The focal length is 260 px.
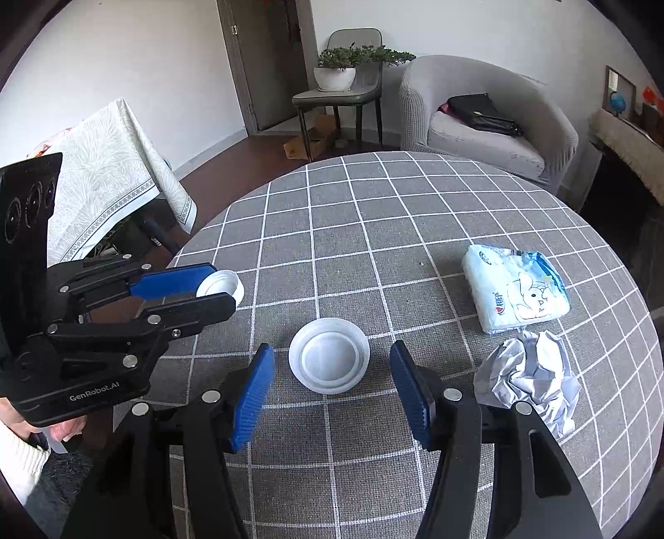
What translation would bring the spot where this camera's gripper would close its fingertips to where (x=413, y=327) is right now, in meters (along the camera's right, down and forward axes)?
(0.045, -0.010, 0.007)

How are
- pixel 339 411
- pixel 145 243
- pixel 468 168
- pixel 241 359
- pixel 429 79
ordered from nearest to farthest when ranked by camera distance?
1. pixel 339 411
2. pixel 241 359
3. pixel 468 168
4. pixel 429 79
5. pixel 145 243

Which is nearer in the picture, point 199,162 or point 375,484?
point 375,484

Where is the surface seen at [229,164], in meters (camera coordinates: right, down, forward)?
(-0.744, -0.841, 1.619)

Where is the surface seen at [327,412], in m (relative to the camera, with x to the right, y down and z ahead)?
(-0.002, 0.064, 0.112)

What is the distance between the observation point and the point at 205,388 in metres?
0.123

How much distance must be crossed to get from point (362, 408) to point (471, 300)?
9.2 centimetres

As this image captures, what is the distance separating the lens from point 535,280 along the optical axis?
123mm

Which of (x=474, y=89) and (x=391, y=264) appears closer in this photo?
(x=391, y=264)

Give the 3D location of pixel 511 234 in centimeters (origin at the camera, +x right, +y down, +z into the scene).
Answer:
(15.2, -3.8, 17.4)

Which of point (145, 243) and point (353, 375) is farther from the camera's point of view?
point (145, 243)

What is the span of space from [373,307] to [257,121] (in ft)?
8.064

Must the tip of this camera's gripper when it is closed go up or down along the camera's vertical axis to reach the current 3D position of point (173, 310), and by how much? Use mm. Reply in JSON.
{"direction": "up", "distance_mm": 22}

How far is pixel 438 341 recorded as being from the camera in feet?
0.422

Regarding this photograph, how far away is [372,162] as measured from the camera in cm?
25.2

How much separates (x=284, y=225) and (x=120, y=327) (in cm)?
14.8

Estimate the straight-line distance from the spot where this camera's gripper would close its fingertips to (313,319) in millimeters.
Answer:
24

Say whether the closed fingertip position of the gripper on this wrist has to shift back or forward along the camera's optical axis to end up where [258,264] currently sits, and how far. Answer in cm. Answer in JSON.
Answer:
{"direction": "forward", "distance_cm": 5.0}

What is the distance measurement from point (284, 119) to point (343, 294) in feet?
8.676

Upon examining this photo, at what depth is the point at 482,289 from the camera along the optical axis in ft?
0.410

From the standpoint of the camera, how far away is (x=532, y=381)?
0.073m

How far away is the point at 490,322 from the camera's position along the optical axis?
11.5cm

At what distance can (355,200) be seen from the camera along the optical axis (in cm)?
21.8

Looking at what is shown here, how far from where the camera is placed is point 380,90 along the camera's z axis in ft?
3.536

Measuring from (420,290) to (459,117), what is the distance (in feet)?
3.630

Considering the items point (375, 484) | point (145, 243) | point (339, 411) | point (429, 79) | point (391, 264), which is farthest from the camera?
point (145, 243)

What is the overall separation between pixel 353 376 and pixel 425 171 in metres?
0.222
